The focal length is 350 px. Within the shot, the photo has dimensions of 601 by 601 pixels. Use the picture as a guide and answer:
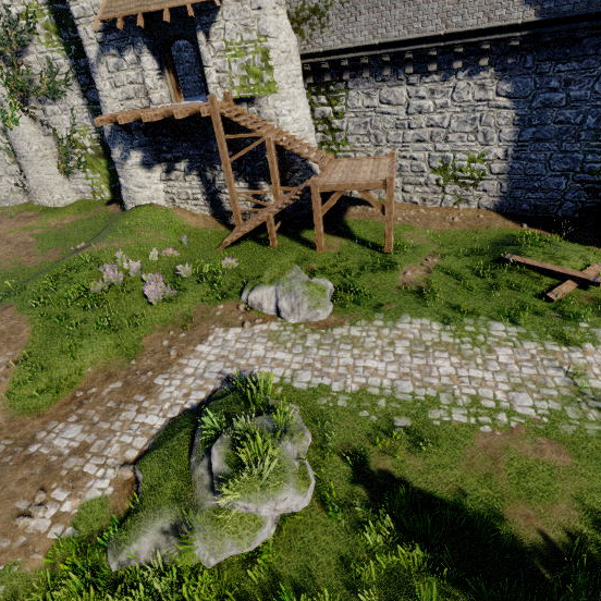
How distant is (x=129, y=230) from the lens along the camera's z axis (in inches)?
697

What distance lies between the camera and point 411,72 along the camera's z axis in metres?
15.0

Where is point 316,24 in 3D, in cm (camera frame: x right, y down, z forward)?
(73, -1274, 1536)

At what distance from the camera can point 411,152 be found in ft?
55.9

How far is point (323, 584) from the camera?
621 cm

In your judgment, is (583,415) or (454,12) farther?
(454,12)

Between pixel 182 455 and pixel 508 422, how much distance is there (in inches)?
295

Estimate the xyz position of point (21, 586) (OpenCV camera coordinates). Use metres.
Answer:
(-5.06, 5.15, 6.61)

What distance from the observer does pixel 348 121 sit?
1758 centimetres

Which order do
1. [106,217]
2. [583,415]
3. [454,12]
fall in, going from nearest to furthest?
1. [583,415]
2. [454,12]
3. [106,217]

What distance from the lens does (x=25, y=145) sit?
22816 millimetres

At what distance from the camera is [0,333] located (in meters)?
11.9

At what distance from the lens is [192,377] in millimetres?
10566

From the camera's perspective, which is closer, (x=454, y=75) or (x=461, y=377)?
(x=461, y=377)

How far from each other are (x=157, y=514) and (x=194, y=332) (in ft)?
20.1

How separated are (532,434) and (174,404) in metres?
8.86

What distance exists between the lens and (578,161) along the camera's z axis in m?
14.2

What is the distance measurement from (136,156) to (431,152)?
616 inches

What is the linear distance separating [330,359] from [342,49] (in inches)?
560

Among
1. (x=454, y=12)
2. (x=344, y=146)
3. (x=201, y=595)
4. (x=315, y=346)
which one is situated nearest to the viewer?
(x=201, y=595)

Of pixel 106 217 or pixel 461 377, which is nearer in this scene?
pixel 461 377

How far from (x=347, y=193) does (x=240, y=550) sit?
17.6 meters

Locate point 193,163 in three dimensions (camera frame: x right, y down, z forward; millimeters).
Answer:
(-5945, -7623, 18933)
